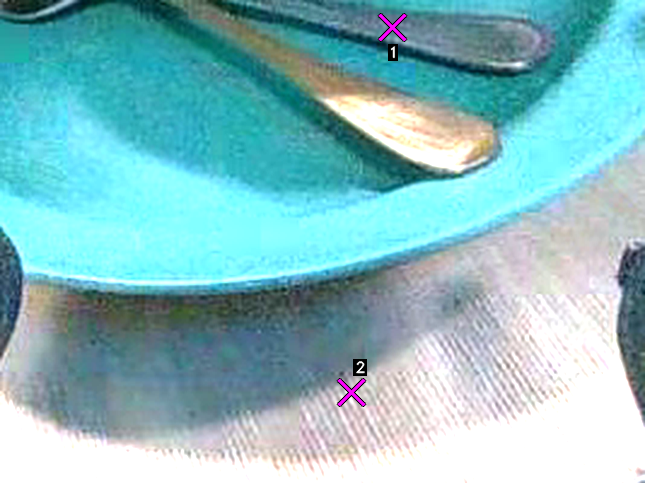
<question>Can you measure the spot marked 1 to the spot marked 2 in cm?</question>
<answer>I get 9.2 centimetres.</answer>
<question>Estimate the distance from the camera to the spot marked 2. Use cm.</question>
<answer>18.5 centimetres, roughly.</answer>
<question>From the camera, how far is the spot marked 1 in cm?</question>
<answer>Close to 23.3 centimetres.</answer>
